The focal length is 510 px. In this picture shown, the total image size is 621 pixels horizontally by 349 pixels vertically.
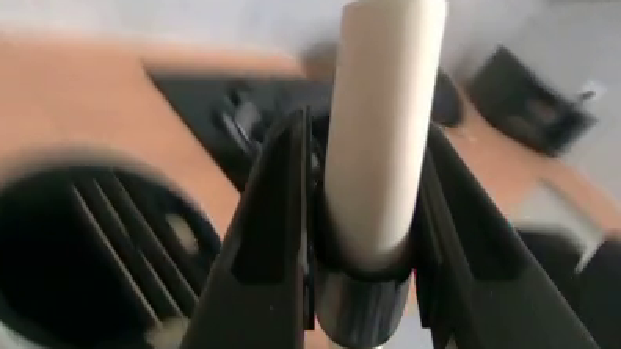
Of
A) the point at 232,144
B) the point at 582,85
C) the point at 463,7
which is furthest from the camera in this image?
the point at 582,85

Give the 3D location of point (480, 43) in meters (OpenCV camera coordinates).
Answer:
(0.583, -0.451, 1.731)

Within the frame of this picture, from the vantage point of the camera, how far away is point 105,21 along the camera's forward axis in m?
0.728

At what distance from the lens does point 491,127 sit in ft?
5.377

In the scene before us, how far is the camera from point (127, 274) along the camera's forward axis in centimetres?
26.8

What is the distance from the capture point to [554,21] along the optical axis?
6.066 feet

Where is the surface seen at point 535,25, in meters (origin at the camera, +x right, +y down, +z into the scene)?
(0.843, -0.558, 1.884)

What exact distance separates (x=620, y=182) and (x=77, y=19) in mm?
1793

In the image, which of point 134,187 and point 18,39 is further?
point 18,39

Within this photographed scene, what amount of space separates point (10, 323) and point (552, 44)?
201.7cm

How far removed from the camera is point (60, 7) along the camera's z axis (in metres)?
0.666

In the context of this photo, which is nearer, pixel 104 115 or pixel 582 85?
pixel 104 115

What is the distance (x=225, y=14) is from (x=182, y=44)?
0.086m

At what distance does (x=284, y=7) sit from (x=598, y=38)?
1384 mm

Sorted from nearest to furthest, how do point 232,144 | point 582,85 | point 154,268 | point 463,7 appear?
point 154,268 → point 232,144 → point 463,7 → point 582,85

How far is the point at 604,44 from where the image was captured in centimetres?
176.7

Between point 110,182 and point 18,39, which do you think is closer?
point 110,182

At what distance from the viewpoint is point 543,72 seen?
1876mm

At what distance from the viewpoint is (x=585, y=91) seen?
1.818 meters

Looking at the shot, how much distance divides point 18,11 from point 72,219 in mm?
494

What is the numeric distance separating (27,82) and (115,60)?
5.70 inches

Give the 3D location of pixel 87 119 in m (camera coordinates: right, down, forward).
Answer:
(-0.271, -0.067, 0.624)

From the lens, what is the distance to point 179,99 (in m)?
0.695
